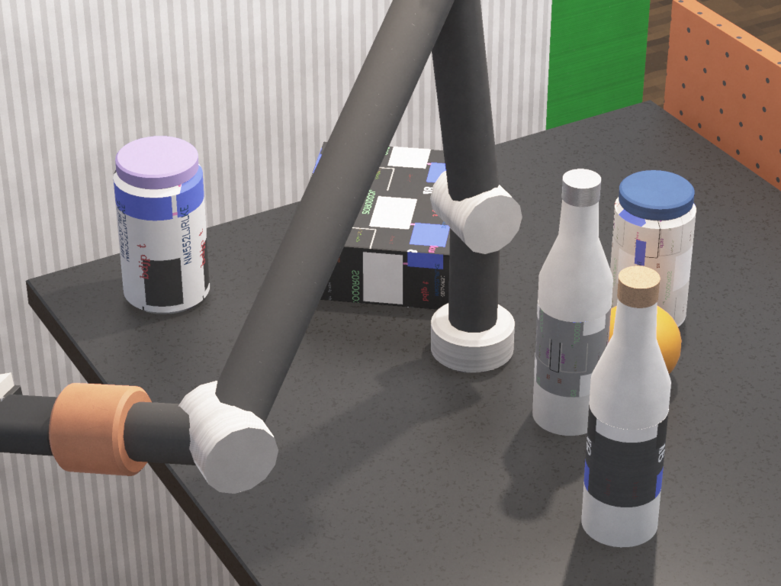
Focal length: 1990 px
Determine whether the bottle located at (628, 420) is positioned farther from the camera than the jar located at (656, 234). Write 1 for yes and 0 for no.
=> 0
Determine whether the spot at pixel (603, 468) is positioned farther from the camera than the spot at pixel (663, 112). Write 1 for yes and 0 for no.
=> 0
Determine whether the spot at pixel (608, 250) is positioned farther from the camera than the spot at pixel (278, 376). Write 1 for yes and 0 for no.
=> 1
Determine whether the spot at pixel (468, 77) is positioned farther from the camera than the spot at pixel (105, 299). Write 1 for yes and 0 for no.
=> 0
What's the z-distance of the spot at pixel (126, 200) from the camera (centimeters)? Spell it out.
=> one hundred seventy-five centimetres
distance from the jar located at (656, 234) to the bottle located at (628, 420) (centimeters)? Spell it out.
=> twenty-nine centimetres
